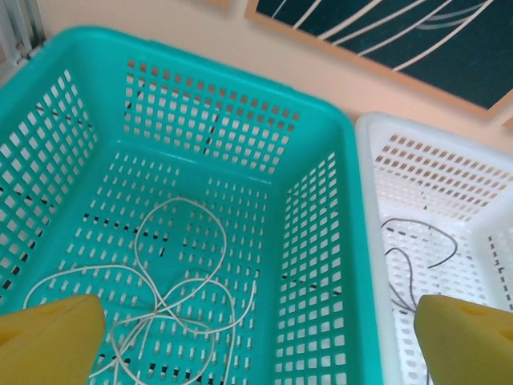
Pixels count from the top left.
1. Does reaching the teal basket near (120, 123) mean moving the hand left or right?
left
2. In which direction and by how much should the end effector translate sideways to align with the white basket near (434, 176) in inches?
right: 8.1
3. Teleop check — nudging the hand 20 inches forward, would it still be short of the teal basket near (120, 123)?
No
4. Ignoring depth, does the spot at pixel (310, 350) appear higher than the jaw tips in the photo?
No
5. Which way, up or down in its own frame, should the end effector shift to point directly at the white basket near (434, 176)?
down
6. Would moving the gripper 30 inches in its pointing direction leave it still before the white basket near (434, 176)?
No
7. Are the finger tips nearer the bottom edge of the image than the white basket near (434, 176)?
Yes
